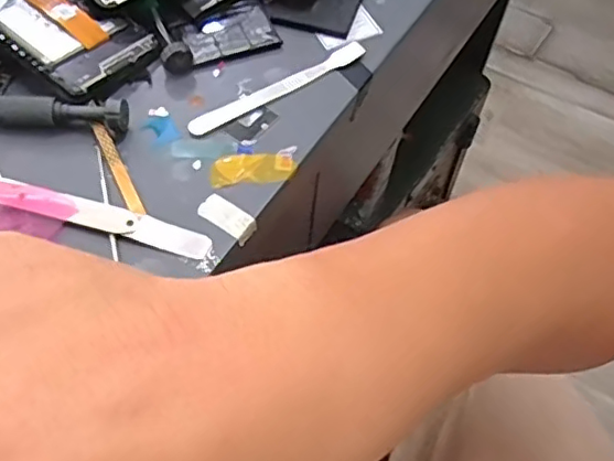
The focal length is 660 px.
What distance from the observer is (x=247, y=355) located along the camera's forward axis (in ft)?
0.498

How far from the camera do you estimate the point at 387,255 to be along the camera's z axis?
199 mm

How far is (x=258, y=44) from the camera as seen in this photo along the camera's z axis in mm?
402

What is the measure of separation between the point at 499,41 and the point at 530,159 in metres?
0.299

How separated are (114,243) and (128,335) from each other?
7.27 inches

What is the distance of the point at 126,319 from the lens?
14.9 centimetres

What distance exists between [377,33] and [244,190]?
0.485 ft

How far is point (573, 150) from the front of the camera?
1.366 m

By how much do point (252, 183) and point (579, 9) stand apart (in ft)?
4.929

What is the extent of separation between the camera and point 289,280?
17.3 cm

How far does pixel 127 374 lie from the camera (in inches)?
5.49

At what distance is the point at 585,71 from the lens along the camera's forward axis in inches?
58.70

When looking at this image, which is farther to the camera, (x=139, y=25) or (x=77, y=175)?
(x=139, y=25)

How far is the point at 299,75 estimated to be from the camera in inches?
15.54

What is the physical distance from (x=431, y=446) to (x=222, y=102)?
11.99 inches

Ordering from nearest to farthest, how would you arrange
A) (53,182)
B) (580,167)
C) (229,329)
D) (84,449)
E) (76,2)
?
(84,449), (229,329), (53,182), (76,2), (580,167)

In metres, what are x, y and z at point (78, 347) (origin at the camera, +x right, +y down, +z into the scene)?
(-0.050, 0.026, 0.140)

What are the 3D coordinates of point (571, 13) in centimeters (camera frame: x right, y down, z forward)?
(62.5, -51.3, 158.7)

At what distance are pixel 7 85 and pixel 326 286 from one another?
0.287 meters

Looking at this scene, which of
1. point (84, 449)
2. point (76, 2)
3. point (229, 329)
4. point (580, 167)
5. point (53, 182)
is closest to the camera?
point (84, 449)

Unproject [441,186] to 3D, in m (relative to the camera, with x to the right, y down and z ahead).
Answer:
(0.207, -0.067, 1.024)

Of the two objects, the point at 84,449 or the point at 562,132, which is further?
the point at 562,132

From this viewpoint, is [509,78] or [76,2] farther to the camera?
[509,78]
